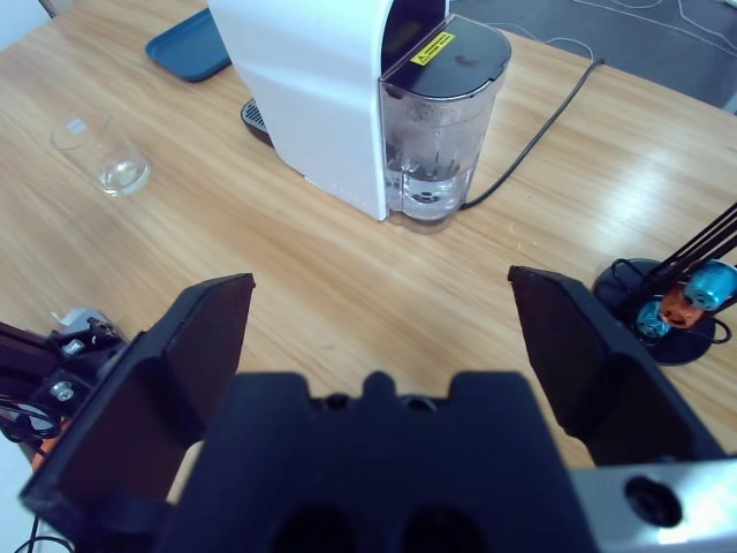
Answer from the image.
> Work out how much farther the spot at pixel <53, 401> lies from the camera than the spot at pixel <487, 474> does. (Unit: centimeters) No need to be exact.
It's 25 cm deeper.
> Order the spot at pixel <713, 289> and the spot at pixel <557, 286> by distance to the camera: which is closest?
The spot at pixel <557, 286>, by the look of it.
> Does the spot at pixel <608, 383> lie farther from the camera than the spot at pixel <380, 192>?
no
> Distance of the spot at pixel <481, 233> relative to the spot at pixel <608, 383>? (Unit: centimeters) No need to be exact.
roughly 33 cm
> Where along the depth axis is the spot at pixel <481, 233>, counting from the camera? (Unit: centimeters) No need to be exact.
That's 39 cm.
> Checking: how far is the spot at pixel <487, 474> from the spot at pixel <557, 286>? (Unit: centimeters) No need to be exact.
Best guess: 7 cm.
> Between the spot at pixel <713, 289> and the spot at pixel <53, 401>, what's the distance? (Unit: centimeters) No need to be exact.
Best guess: 53 cm.
